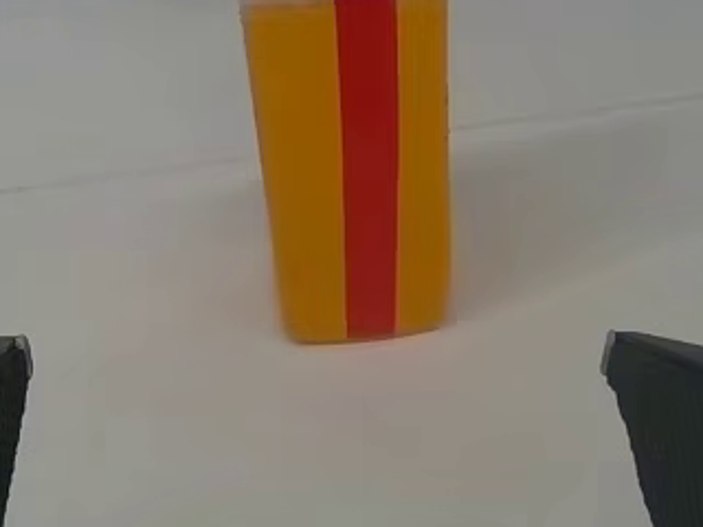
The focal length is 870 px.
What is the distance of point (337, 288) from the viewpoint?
0.672ft

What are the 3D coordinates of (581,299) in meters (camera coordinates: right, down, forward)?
(0.056, 0.009, 0.221)

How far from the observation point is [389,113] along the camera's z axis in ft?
0.608

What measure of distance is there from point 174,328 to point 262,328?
23 mm

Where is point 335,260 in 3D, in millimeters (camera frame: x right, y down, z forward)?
(-4, -1, 201)

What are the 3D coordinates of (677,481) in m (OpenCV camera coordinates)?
(0.033, 0.023, 0.093)

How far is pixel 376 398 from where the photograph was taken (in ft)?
0.644

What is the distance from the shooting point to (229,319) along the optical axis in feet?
0.738

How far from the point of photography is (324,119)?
0.604 ft

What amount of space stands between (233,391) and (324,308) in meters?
0.029

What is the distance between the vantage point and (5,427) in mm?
90

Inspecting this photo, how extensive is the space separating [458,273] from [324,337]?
0.045m

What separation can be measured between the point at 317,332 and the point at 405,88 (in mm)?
63

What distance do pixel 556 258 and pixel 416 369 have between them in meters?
0.058

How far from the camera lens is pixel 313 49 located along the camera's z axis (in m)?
0.177

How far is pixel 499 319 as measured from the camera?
0.218 metres

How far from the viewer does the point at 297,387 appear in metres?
0.201

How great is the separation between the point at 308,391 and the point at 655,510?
11.0cm
